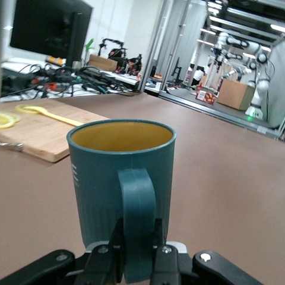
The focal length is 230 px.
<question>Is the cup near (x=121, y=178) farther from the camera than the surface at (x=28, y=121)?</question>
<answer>No.</answer>
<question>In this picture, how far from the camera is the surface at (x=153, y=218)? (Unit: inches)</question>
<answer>Somewhere near 5.1 inches.</answer>
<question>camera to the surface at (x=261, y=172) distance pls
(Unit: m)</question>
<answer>That's 0.704 meters.</answer>
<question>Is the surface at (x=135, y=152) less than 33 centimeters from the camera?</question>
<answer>Yes.</answer>
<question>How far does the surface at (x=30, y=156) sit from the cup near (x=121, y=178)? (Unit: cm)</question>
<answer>Roughly 32.7 centimeters in a straight line.</answer>
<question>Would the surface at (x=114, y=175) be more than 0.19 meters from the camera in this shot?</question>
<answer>No.</answer>
